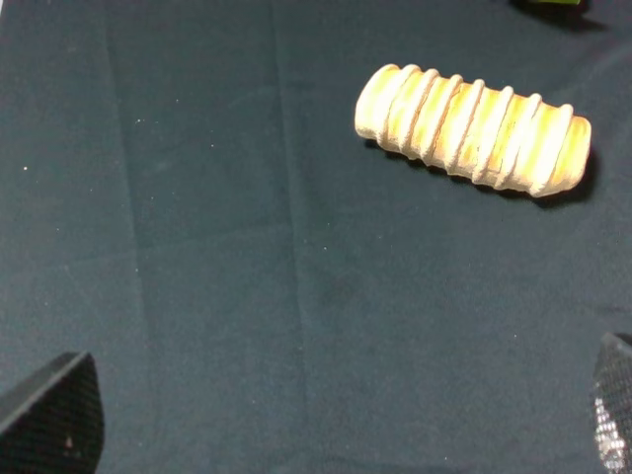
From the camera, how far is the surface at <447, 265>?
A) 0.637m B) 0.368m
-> B) 0.368m
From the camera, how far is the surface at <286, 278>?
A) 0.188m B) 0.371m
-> B) 0.371m
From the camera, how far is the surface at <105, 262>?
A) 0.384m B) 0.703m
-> A) 0.384m
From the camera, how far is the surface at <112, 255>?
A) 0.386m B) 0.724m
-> A) 0.386m
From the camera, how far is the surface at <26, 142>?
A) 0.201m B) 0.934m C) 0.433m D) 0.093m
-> C) 0.433m
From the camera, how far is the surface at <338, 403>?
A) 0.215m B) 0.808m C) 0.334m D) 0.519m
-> C) 0.334m
